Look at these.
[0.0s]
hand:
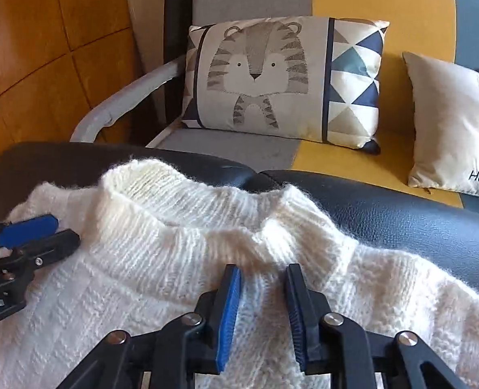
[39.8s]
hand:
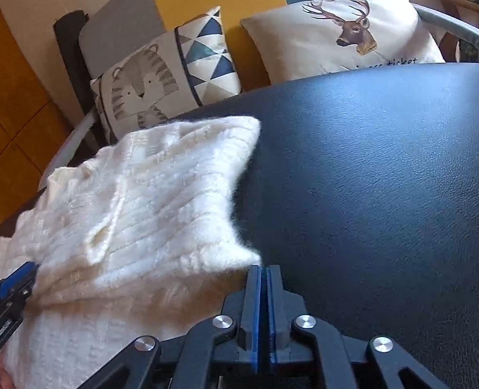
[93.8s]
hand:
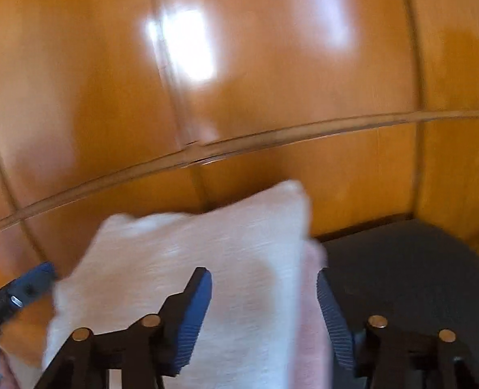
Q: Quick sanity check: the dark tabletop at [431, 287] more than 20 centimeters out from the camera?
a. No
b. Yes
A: b. Yes
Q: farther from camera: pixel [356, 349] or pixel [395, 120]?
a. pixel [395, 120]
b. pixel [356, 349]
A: a. pixel [395, 120]
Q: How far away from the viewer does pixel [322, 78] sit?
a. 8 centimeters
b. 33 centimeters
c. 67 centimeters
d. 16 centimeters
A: b. 33 centimeters
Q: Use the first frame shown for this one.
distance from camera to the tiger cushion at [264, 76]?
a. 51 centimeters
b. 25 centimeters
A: a. 51 centimeters
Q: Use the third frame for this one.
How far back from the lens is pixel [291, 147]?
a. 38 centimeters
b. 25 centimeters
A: a. 38 centimeters
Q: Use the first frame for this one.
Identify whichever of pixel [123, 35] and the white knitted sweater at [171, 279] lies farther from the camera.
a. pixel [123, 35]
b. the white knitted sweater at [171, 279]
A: a. pixel [123, 35]
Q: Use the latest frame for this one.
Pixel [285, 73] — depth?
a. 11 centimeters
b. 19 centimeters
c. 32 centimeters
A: c. 32 centimeters
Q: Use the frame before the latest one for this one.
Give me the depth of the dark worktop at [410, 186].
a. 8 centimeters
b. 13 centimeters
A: b. 13 centimeters
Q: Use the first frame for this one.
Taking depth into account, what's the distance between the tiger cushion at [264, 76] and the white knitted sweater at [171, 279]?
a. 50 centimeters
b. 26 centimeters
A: a. 50 centimeters
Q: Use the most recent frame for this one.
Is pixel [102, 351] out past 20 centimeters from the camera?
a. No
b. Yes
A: a. No
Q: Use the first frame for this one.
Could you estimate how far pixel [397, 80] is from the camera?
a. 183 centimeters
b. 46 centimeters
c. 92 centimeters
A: b. 46 centimeters
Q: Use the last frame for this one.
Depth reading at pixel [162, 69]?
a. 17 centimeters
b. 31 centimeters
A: b. 31 centimeters
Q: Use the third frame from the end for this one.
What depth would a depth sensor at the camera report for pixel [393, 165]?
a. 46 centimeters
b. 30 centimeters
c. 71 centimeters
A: a. 46 centimeters
